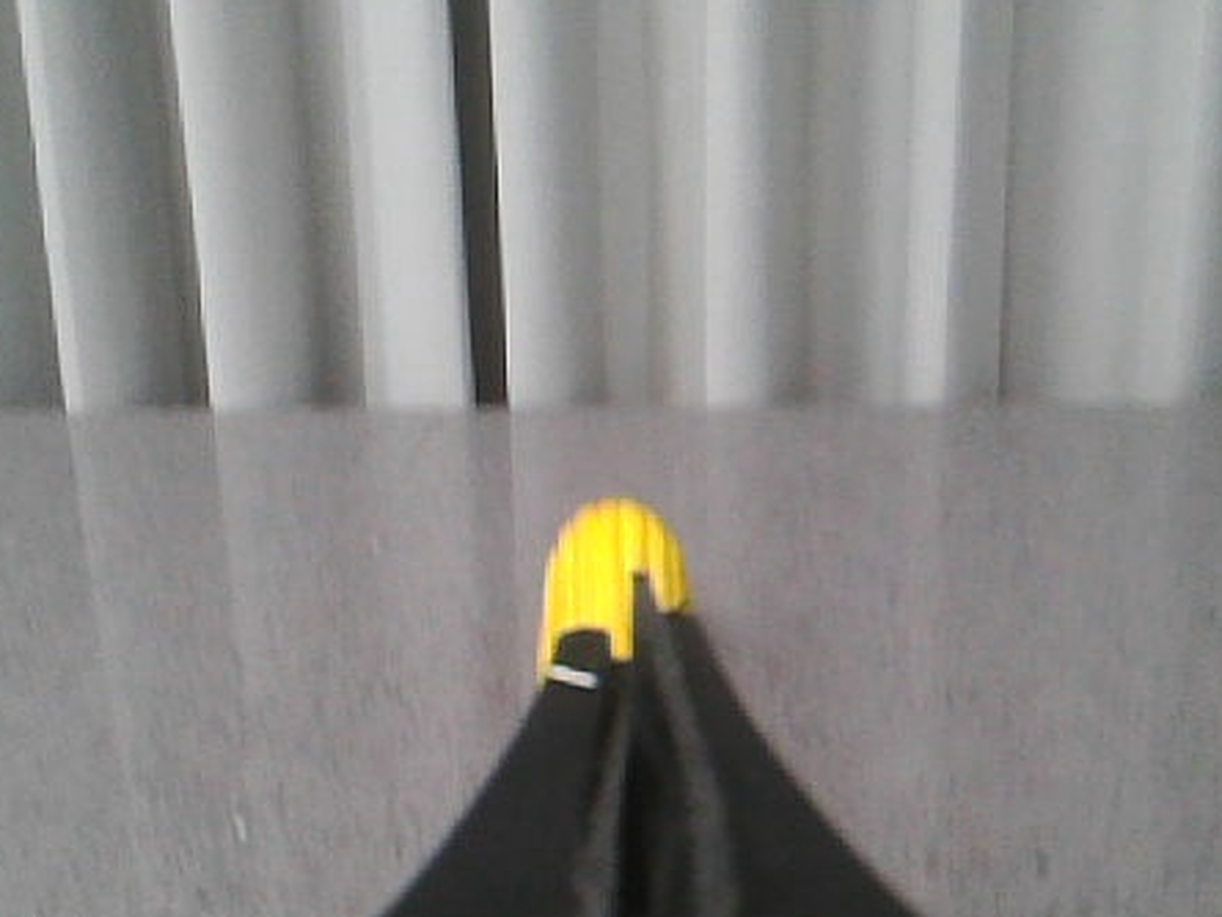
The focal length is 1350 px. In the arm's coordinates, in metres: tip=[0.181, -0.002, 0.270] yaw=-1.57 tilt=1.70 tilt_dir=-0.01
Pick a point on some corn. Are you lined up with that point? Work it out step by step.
Corn: at (612, 560)
Spot straight below the gripper: below the picture
Error right in the picture ≈ -0.012 m
Error up in the picture ≈ 0.310 m
Picture right, in the arm's axes = (cos(yaw), sin(yaw)) = (cos(-1.57), sin(-1.57)) = (0.001, -1.000)
Picture up, in the arm's axes = (-sin(yaw), cos(yaw)) = (1.000, 0.001)
Move = error right * picture right + error up * picture up = -0.012 * (0.001, -1.000) + 0.310 * (1.000, 0.001) = (0.310, 0.012) m
Goal = tip + move = (0.181, -0.002) + (0.310, 0.012) = (0.491, 0.010) m
Distance to move = sqrt(0.310^2 + 0.012^2) = 0.310 m
Lined up (within 0.02 m)? 0.310 >= 0.02, so no
